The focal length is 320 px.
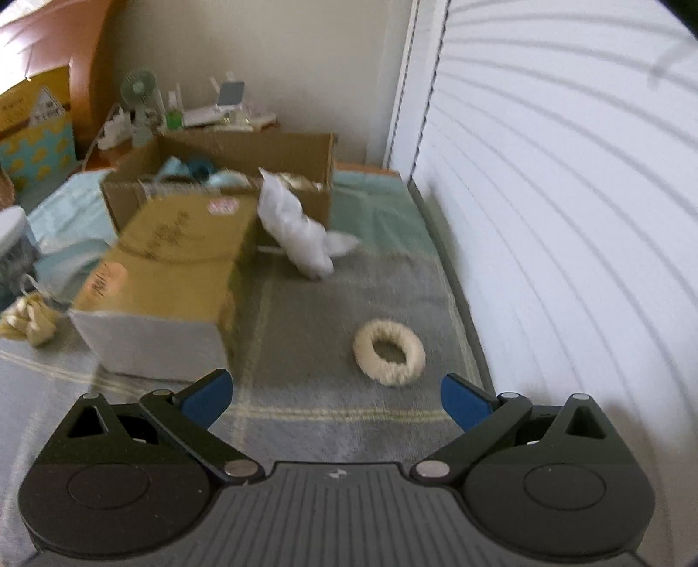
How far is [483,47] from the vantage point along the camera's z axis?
22.0 centimetres

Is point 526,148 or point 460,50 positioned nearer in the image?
point 526,148

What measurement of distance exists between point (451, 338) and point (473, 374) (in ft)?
0.104

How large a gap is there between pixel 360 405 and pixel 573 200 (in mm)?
171

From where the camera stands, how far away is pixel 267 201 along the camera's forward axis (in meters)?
0.235

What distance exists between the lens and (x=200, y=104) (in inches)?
31.31

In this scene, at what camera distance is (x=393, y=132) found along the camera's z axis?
81.1cm

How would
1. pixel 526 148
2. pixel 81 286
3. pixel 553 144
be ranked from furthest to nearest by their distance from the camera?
1. pixel 81 286
2. pixel 526 148
3. pixel 553 144

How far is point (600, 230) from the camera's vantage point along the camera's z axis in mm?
119

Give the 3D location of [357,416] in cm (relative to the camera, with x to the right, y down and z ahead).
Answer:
(1.1, 6.7, 17.9)

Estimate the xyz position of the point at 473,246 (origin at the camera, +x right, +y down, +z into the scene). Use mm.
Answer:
(120, -47, 268)

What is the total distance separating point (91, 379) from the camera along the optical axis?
0.553 ft

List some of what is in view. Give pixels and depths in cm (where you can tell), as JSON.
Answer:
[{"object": "hair tie", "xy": [389, 359]}, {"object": "counter", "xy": [306, 305], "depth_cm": 23.3}]

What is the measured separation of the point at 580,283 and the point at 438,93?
13.72 inches

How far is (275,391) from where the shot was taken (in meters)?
0.185

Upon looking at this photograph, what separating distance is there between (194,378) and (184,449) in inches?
5.04

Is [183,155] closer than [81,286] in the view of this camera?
No

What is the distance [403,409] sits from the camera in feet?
0.603
